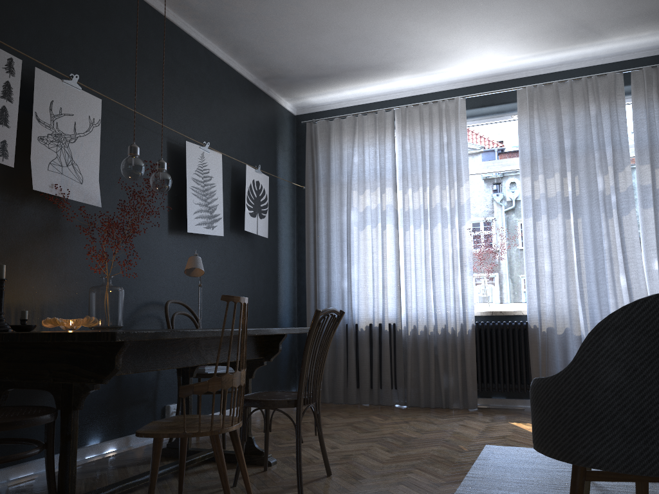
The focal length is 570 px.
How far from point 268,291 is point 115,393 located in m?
2.04

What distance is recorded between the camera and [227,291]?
464 cm

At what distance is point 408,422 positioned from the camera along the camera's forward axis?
168 inches

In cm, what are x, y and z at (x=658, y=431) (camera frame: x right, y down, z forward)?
(81, 43, 140)

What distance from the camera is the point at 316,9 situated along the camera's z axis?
4118 millimetres

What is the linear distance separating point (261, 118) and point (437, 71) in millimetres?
1666

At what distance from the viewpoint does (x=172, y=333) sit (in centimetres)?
200

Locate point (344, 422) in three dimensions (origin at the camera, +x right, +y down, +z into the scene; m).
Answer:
(0.11, 1.26, 4.30)

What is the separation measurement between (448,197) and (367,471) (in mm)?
2928

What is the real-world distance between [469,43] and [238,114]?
2021mm

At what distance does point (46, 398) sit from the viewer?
9.77 ft

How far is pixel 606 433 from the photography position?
146cm

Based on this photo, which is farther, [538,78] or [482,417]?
[538,78]

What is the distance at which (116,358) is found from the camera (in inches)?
77.2

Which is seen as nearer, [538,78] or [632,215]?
[632,215]

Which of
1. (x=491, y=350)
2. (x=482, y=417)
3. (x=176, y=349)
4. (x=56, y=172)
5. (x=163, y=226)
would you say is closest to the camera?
(x=176, y=349)

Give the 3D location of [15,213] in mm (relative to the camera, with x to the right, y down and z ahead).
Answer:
(-1578, -213, 2871)

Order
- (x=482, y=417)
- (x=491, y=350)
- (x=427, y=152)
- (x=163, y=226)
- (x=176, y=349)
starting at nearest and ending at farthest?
(x=176, y=349)
(x=163, y=226)
(x=482, y=417)
(x=491, y=350)
(x=427, y=152)

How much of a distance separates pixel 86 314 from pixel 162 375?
0.79 meters

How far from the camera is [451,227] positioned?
5059mm

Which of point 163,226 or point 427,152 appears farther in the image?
point 427,152

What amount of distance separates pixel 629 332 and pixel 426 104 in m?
4.22

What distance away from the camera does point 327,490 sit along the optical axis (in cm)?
255
